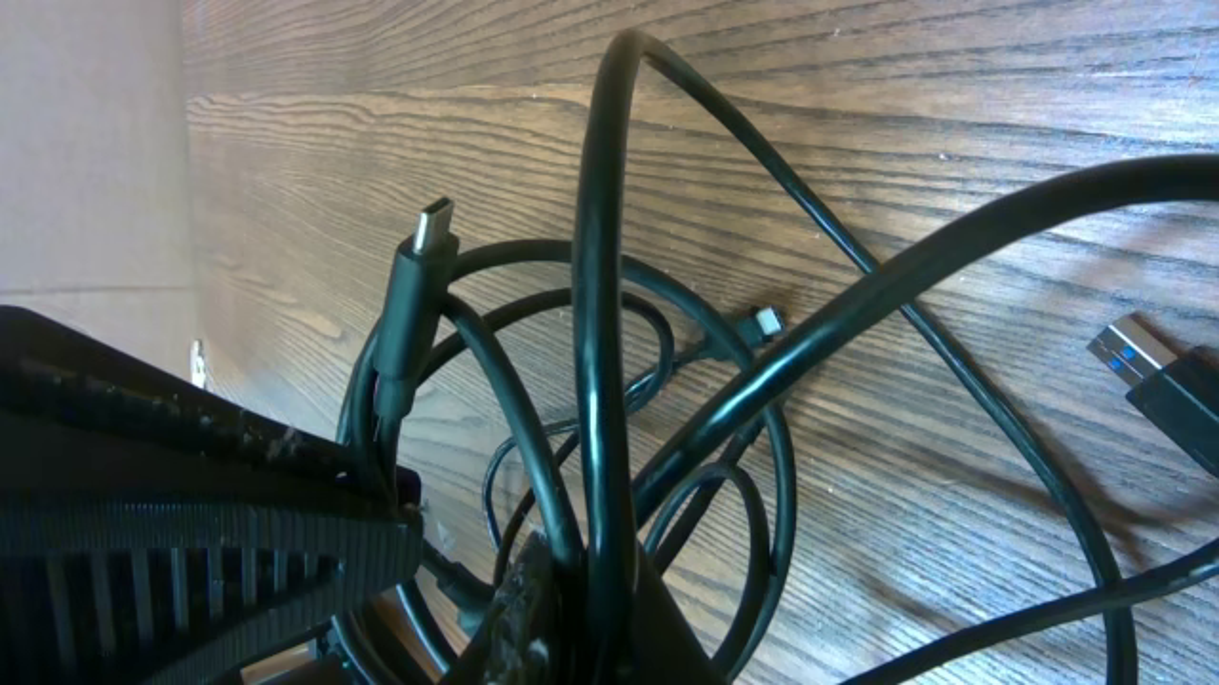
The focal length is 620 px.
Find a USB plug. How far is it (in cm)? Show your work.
Pixel: (1174, 381)
Opposite edges: (1147, 417), (1206, 353)
Apparent size = sqrt((1206 - 1147)^2 + (417 - 353)^2) = 87 px
Real size ≈ 1.7 cm
Depth = focal length * real size / apparent size = 620 * 1.7 / 87 = 12.1 cm
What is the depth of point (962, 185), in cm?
15.4
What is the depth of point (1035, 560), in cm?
15.0
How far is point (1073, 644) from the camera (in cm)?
14.6
